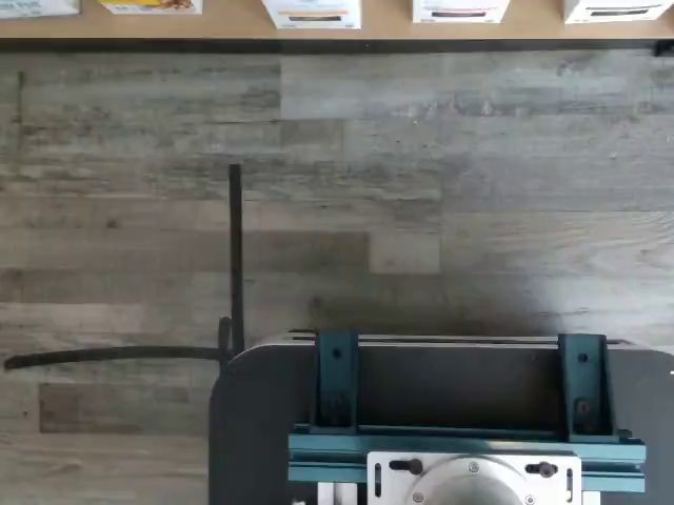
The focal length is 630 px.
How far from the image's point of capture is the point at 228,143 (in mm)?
984

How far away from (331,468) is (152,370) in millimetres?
516

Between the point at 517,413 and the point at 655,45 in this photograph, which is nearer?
the point at 517,413

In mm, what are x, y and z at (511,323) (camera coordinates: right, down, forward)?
(247, 89, 950)

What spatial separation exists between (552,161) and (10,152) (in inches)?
33.25

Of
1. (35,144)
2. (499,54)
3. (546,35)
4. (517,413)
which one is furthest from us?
(35,144)

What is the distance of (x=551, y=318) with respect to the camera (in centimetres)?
94.6

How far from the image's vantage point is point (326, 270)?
97.4cm

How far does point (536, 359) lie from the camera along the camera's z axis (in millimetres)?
621

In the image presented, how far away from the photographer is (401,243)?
962 millimetres

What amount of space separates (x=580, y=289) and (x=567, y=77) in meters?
0.313

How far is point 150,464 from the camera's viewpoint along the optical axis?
0.997m

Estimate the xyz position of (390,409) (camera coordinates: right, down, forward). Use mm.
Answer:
(44, 145, 633)

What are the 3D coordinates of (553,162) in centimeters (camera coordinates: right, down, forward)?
(30.7, -15.0, 94.2)

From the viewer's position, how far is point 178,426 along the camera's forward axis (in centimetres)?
99.5

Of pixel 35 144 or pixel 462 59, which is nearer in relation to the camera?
pixel 462 59

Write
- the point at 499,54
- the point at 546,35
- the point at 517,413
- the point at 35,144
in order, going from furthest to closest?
the point at 35,144 > the point at 499,54 > the point at 546,35 > the point at 517,413

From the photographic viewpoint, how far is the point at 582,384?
59.6 cm

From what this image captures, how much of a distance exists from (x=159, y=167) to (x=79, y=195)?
13.7 centimetres

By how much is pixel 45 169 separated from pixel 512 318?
0.763 metres

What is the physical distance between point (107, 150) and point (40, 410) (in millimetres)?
426

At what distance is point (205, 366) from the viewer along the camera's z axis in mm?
992

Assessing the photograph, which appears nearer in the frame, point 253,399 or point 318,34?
point 253,399
